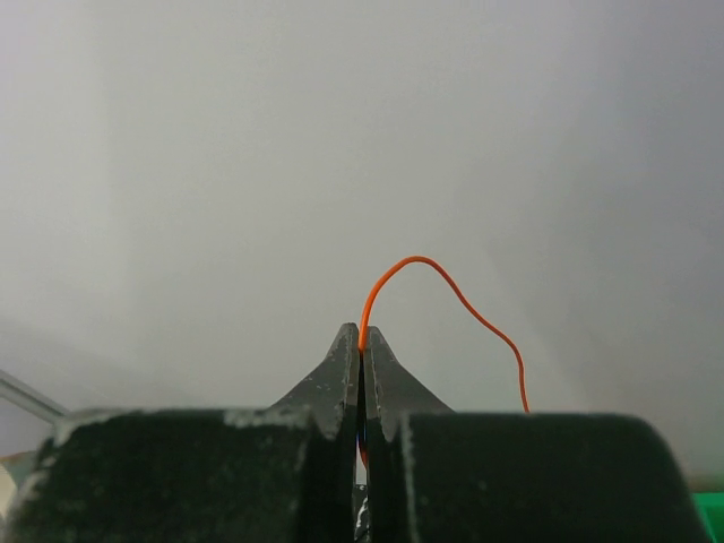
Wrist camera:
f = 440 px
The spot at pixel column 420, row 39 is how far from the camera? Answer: 20.2 centimeters
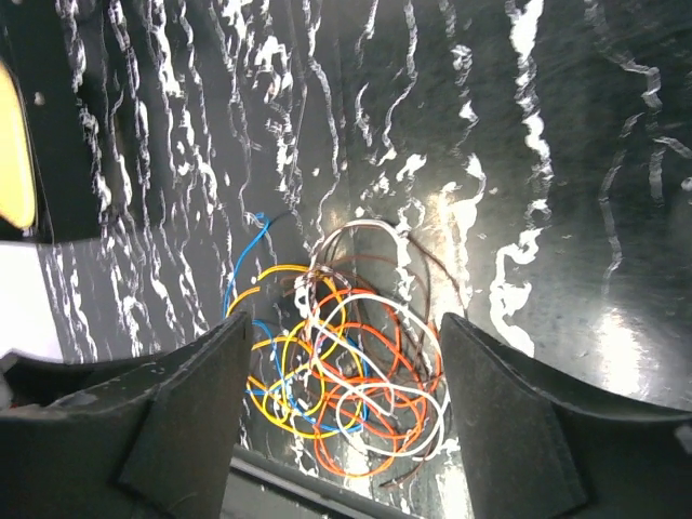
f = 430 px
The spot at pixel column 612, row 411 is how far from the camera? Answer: 6.3 centimeters
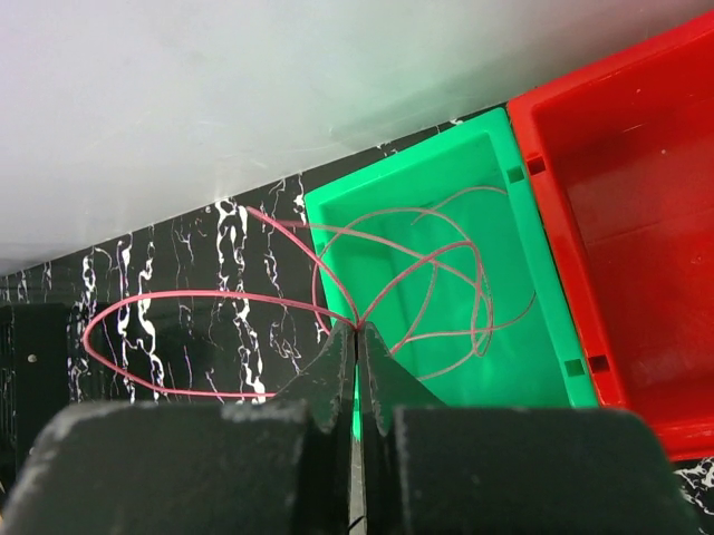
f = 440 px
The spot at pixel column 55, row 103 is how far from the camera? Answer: 21.5 centimeters
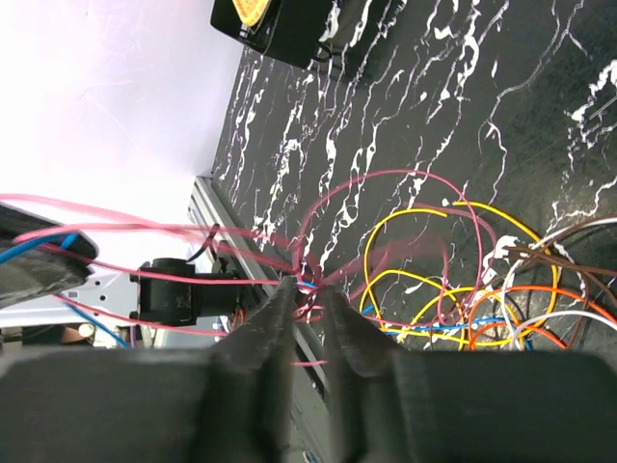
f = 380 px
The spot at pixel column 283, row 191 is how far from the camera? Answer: 47.7 centimeters
